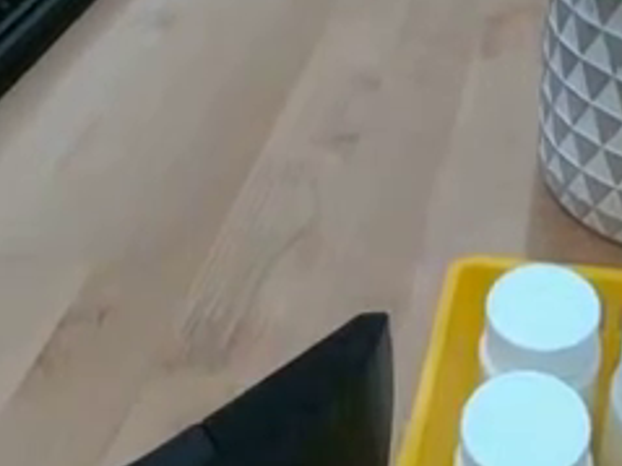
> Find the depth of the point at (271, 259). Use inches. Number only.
15.2
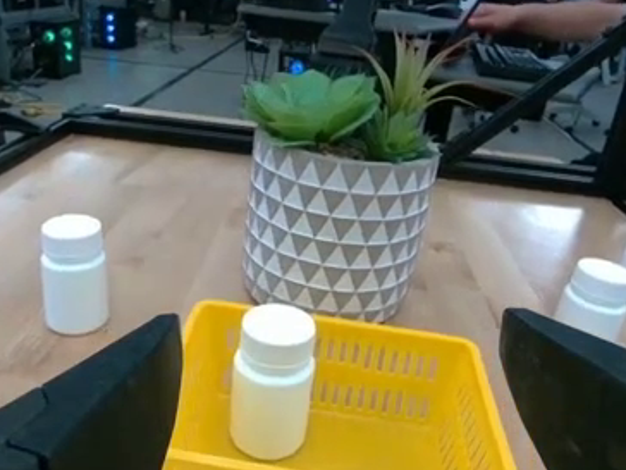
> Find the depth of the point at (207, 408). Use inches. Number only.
11.6
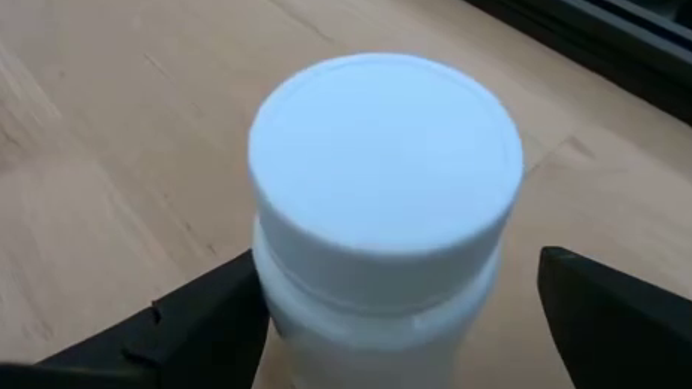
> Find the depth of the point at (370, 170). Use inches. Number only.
2.4
